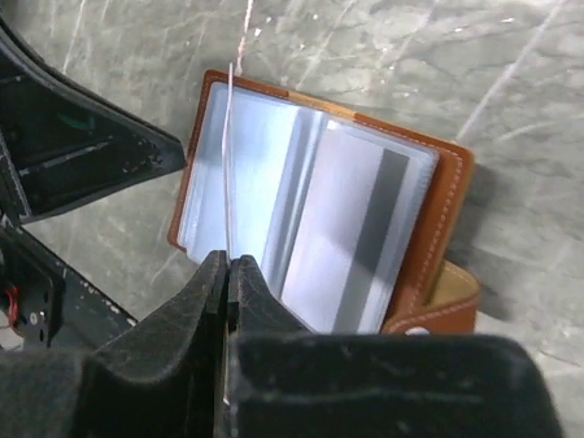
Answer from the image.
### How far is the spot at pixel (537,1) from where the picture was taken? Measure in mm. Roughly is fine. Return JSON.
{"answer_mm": 180}

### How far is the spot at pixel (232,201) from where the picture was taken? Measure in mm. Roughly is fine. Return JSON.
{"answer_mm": 258}

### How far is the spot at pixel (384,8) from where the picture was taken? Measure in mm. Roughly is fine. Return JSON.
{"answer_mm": 215}

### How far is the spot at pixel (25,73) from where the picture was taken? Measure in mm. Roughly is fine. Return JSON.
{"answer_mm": 201}

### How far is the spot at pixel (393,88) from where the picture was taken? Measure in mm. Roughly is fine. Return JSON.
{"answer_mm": 215}

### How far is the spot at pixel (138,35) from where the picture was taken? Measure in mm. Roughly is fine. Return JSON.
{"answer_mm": 318}

